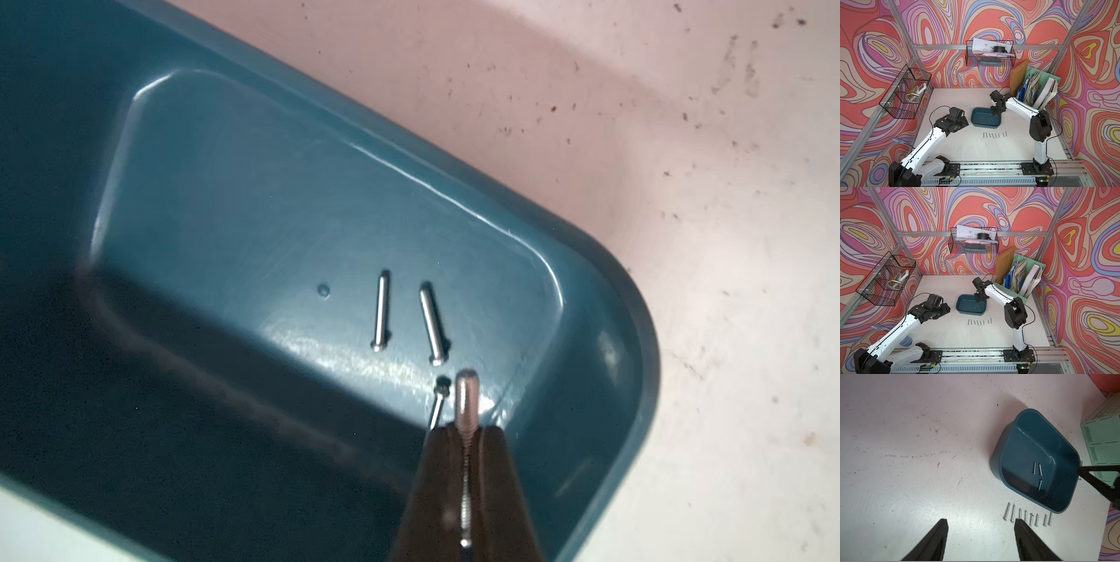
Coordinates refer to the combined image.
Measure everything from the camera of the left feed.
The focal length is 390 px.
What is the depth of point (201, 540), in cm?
14.5
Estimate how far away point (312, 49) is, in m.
0.169
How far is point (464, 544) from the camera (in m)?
0.062
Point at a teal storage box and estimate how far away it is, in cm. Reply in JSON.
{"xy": [43, 120], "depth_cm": 15.7}
